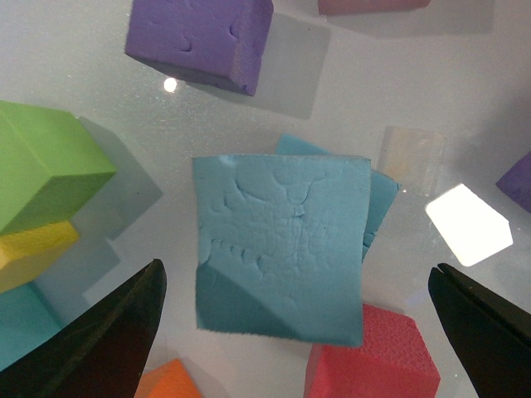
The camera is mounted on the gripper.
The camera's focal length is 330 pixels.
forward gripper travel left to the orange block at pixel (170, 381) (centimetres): 6
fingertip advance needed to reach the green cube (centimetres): 10
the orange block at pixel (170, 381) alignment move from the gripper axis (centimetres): 8 to the left; 16 down
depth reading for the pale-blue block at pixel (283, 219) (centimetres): 11
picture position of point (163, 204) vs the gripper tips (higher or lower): higher
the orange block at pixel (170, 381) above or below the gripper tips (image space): below
